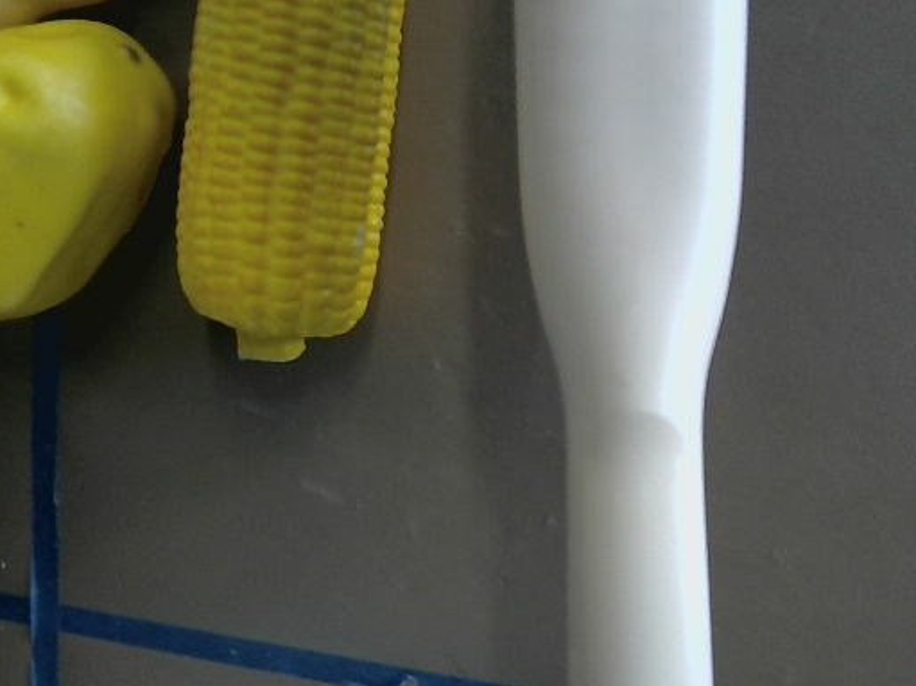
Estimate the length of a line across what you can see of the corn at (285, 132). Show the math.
Physical size ≈ 5.2 cm
Edges: (185, 123), (391, 143)
Size in the image = sqrt((391 - 185)^2 + (143 - 123)^2) = 207 px
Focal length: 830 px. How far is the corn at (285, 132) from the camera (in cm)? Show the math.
Distance from the camera = focal length * physical size / size in the image = 830 * 5.2 / 207 = 20.9 cm
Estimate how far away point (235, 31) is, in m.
0.207
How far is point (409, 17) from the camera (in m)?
0.234
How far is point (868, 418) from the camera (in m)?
0.230
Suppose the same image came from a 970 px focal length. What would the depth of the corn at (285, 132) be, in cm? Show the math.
Distance from the camera = focal length * physical size / size in the image = 970 * 5.2 / 207 = 24.4 cm
